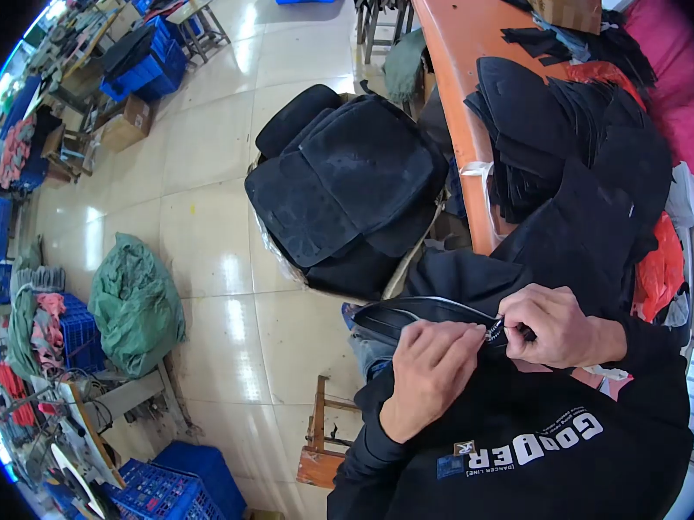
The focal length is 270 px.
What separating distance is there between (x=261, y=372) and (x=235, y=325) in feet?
0.89

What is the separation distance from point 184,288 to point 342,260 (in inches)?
40.96

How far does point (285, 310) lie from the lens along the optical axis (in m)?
1.22

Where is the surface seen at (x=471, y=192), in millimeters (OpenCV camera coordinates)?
(274, -152, 531)

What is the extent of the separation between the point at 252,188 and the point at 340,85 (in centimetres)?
109.7

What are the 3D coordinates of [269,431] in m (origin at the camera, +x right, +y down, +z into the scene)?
(-0.431, 0.919, 1.185)

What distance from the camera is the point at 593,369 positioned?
24.3 centimetres

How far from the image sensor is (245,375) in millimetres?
1207

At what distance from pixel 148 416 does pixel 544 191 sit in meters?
1.99

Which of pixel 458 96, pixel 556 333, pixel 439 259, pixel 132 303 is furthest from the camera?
pixel 132 303

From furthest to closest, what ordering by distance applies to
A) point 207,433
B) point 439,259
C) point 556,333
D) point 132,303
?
point 207,433, point 132,303, point 439,259, point 556,333

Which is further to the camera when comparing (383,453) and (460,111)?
(460,111)

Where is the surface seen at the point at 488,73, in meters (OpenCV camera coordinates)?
(0.313, -0.433, 0.433)

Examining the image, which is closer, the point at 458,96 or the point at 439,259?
the point at 439,259

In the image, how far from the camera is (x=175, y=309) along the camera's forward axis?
1187mm

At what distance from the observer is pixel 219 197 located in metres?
1.27

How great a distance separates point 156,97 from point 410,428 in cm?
210.7

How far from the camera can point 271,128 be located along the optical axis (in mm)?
678

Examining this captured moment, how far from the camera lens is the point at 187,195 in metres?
1.26

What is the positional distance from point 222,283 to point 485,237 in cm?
119.8

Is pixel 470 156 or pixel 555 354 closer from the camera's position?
pixel 555 354

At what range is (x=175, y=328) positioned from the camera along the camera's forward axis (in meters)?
1.18

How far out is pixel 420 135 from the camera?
663mm
